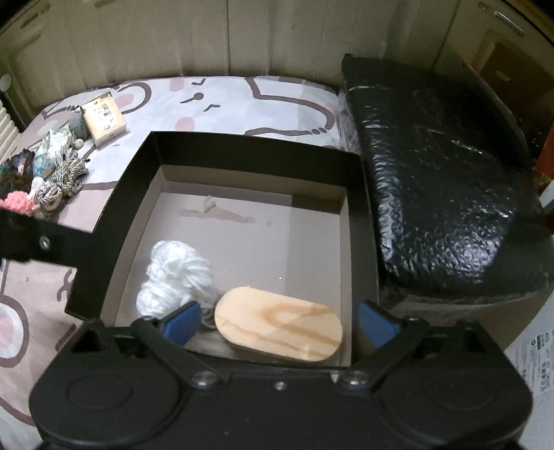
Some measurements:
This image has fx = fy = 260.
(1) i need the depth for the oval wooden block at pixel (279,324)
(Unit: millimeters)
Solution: The camera is 172 millimeters from the oval wooden block at pixel (279,324).
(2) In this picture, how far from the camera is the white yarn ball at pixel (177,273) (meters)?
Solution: 0.156 meters, roughly.
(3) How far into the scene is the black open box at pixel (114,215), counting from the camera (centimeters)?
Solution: Its depth is about 17.3 centimeters.
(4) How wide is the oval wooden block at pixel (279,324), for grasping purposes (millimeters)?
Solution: I'd say 43 millimeters.
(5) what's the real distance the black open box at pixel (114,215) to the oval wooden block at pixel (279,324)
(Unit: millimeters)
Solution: 152 millimeters
